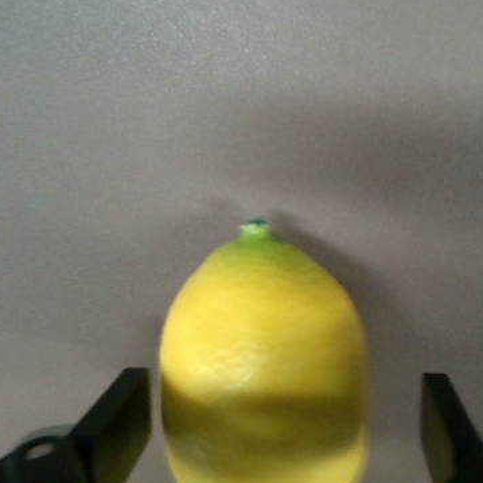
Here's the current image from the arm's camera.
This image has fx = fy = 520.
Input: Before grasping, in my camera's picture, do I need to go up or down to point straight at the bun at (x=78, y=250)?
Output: I can't answer that: there isn't a bun in the photo.
